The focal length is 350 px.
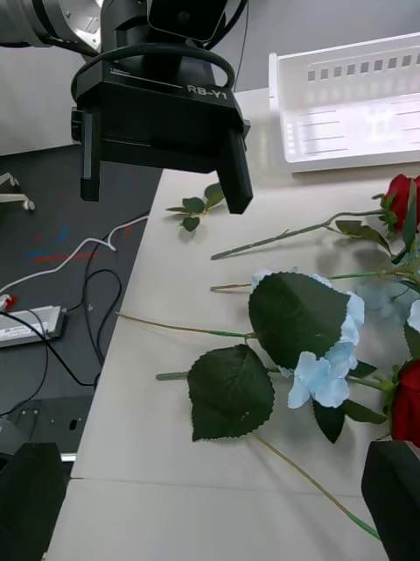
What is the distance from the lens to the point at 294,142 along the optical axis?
2.184 feet

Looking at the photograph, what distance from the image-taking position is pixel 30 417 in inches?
39.99

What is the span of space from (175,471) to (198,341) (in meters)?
0.14

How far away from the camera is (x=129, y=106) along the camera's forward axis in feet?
0.72

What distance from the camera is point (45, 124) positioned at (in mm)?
2587

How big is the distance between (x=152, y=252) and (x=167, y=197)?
142 millimetres

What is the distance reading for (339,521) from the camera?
0.920 feet

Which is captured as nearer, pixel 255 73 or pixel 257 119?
pixel 257 119

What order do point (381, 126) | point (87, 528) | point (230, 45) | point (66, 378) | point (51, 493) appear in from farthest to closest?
point (230, 45) > point (66, 378) > point (381, 126) > point (87, 528) > point (51, 493)

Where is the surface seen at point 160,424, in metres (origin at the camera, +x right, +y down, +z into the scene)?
(-0.047, 0.151, 0.362)

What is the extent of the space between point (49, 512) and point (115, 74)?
8.71 inches

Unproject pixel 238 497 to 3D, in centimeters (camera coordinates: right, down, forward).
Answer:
(2.9, 19.3, 30.5)

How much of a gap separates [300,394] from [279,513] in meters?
0.10

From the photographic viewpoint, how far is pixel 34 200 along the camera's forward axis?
2.29m

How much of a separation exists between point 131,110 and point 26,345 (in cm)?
150.2

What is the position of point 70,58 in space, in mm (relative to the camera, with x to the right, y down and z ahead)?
(-879, -1452, 2213)

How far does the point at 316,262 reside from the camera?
46.6cm

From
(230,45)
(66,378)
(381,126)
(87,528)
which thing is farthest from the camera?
(230,45)

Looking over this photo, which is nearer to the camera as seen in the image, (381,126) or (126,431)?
(126,431)

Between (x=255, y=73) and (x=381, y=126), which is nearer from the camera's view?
(x=381, y=126)

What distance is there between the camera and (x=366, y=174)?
56.8 cm

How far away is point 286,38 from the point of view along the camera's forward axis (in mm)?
2027

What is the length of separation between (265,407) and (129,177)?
2.15 metres
